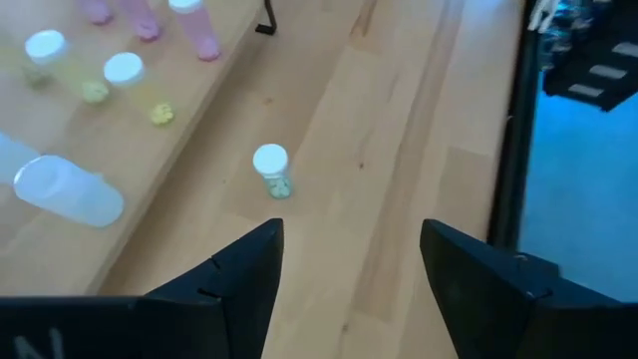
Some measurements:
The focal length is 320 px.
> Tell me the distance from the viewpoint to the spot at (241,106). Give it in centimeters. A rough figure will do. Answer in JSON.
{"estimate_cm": 34}
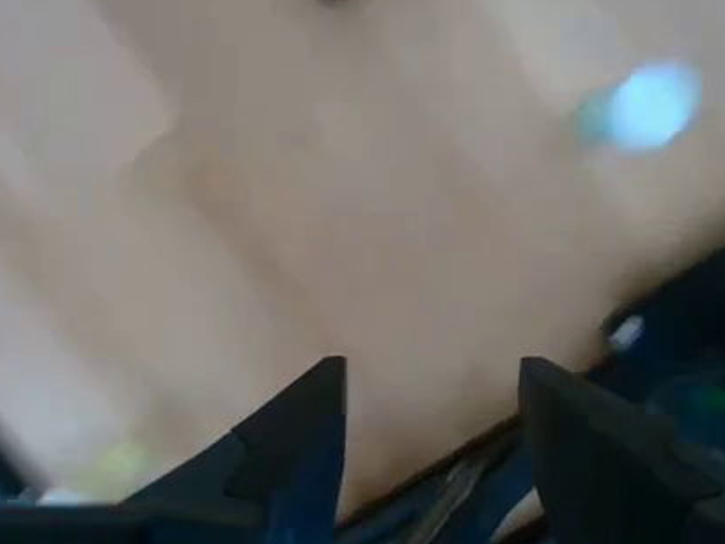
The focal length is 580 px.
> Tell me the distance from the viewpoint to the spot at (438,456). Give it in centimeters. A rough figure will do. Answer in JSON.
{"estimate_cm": 29}
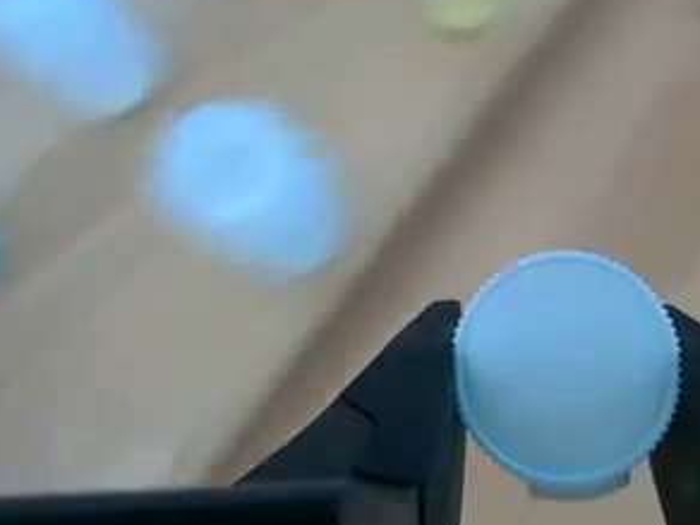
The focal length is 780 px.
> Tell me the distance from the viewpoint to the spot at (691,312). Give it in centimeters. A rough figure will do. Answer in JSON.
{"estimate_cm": 26}
